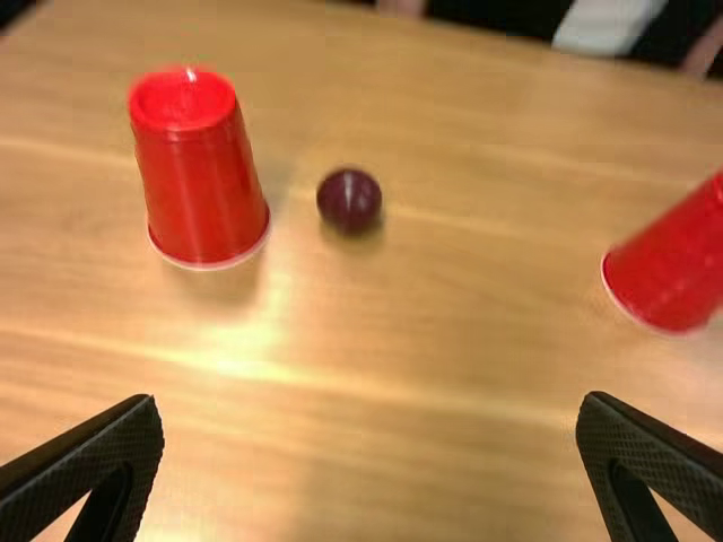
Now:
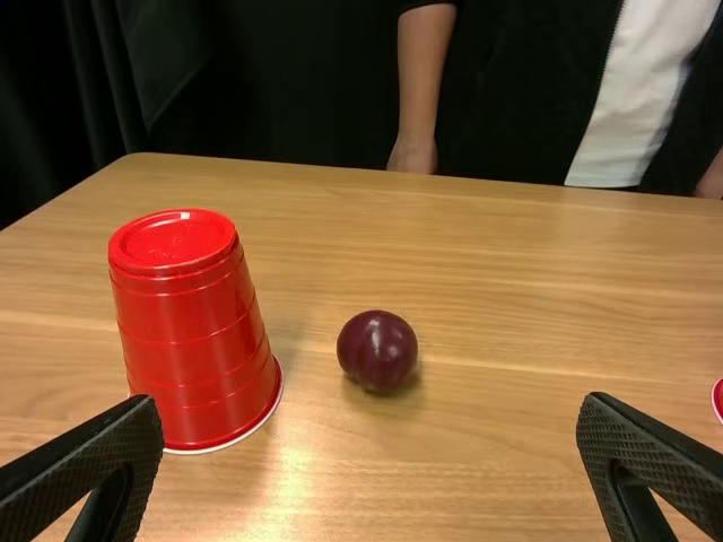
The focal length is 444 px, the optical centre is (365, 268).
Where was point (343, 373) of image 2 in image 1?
[321, 216]
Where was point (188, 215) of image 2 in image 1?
[194, 76]
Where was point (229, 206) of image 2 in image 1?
[215, 40]
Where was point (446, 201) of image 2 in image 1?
[431, 54]
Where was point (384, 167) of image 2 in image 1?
[375, 3]
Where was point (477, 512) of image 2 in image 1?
[409, 322]
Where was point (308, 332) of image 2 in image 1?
[292, 179]
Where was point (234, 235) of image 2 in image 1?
[234, 101]
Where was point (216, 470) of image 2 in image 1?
[221, 283]
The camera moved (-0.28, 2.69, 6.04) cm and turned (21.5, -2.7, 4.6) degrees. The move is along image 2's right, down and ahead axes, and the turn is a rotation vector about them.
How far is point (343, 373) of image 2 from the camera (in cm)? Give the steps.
Same point in image 1: (321, 216)
Lens distortion: small
Corrected for the turn = (321, 216) rotated by (-21.5, 2.7, -4.6) degrees = (344, 388)
Disparity in y = 388 - 373 = 15 px
Pixels from centre = 388 - 268 = 120 px
Depth = (focal length × move down - pixels from centre × move ahead) / disparity = (444 × 2.69 - 120 × 6.04) / 15 = (1194.36 - 724.8) / 15 = 469.56 / 15 = 31.3 cm
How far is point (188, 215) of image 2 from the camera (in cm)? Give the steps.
Same point in image 1: (194, 76)
Lens distortion: small
Corrected for the turn = (194, 76) rotated by (-21.5, 2.7, -4.6) degrees = (223, 267)
Disparity in y = 267 - 215 = 52 px
Pixels from centre = 267 - 268 = -1 px
Depth = (focal length × move down - pixels from centre × move ahead) / disparity = (444 × 2.69 - (-1) × 6.04) / 52 = (1194.36 - (-6.04)) / 52 = 1200.4 / 52 = 23.1 cm
